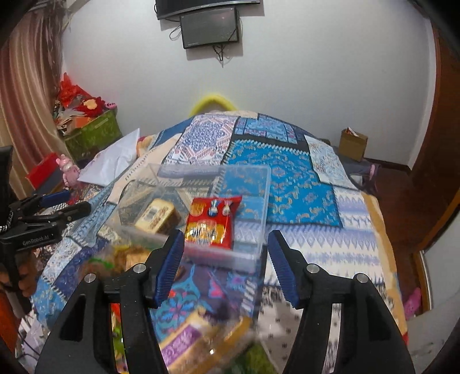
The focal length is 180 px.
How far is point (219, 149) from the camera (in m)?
0.466
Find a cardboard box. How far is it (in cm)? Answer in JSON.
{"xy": [352, 142], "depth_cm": 94.2}
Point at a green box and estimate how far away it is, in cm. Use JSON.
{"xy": [92, 135], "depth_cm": 112.8}
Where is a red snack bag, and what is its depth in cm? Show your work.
Position in the image: (211, 223)
Endpoints: (189, 213), (233, 223)
Size in pixels = √((233 − 189)² + (223 − 213)²) = 45 px
True size ≈ 7.6 cm
Distance = focal length × true size ÷ size in pixels = 180 × 7.6 ÷ 45 = 30.4 cm
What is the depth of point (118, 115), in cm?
139.8
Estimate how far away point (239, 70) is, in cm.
104.2
